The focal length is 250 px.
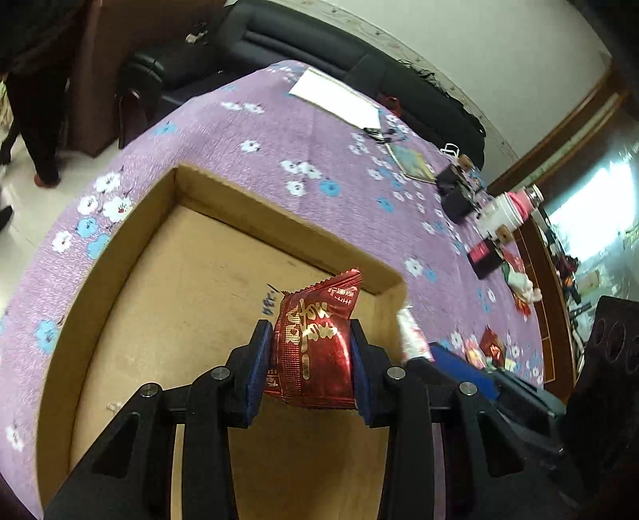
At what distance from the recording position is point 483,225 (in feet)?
1.438

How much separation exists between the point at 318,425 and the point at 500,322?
15.44 inches

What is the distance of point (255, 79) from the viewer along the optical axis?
0.313 metres

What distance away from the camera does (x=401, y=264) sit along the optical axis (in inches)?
10.25

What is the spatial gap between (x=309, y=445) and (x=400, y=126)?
599mm

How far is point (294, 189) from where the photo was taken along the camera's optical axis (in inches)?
9.13

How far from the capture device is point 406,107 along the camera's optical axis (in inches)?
43.13

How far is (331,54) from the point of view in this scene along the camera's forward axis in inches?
36.95

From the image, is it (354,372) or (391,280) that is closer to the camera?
(354,372)

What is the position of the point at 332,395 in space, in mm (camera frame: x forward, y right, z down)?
(95, 11, 57)

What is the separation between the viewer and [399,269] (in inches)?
10.06

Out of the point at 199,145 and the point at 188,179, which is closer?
the point at 188,179

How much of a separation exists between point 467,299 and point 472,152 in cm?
145.2

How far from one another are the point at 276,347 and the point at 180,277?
0.083 m

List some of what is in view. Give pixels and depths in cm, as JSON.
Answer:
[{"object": "shallow brown cardboard tray", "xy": [120, 255], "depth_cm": 11.3}]

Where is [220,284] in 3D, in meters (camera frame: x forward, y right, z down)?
(0.157, -0.058, 0.015)

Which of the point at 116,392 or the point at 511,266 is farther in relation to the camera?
the point at 511,266

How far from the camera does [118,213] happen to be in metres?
0.135
